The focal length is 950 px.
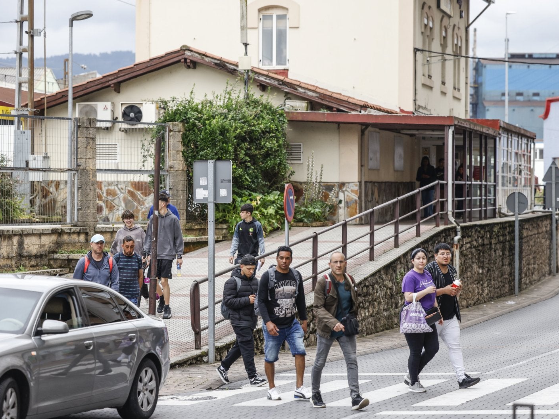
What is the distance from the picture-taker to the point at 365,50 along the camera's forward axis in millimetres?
29893

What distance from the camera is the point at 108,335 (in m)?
8.50

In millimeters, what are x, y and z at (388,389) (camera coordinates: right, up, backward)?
(1287, -2132, -11181)

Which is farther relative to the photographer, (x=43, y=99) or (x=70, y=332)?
(x=43, y=99)

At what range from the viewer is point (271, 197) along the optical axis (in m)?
23.3

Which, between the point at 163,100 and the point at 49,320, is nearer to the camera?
the point at 49,320

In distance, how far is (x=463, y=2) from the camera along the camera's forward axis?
123 ft

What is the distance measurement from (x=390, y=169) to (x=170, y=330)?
14651mm

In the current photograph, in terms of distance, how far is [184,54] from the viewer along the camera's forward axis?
26.0 m

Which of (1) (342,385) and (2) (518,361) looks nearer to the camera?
(1) (342,385)

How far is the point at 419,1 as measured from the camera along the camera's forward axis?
30322 mm

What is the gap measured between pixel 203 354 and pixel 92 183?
761cm

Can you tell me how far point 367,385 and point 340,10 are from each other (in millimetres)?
20500

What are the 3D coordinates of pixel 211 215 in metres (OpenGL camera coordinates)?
(-0.91, -0.08, -12.65)

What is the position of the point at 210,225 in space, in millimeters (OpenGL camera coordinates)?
(-938, -214, -12770)

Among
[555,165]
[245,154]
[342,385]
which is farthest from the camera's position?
[555,165]

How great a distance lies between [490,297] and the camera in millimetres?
25598

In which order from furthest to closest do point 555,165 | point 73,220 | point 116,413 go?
point 555,165, point 73,220, point 116,413

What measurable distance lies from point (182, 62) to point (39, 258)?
31.6 ft

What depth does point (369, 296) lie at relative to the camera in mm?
17430

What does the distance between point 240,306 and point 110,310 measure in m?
2.25

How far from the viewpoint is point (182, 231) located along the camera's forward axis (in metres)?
22.1

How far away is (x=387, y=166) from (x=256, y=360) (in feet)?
46.9
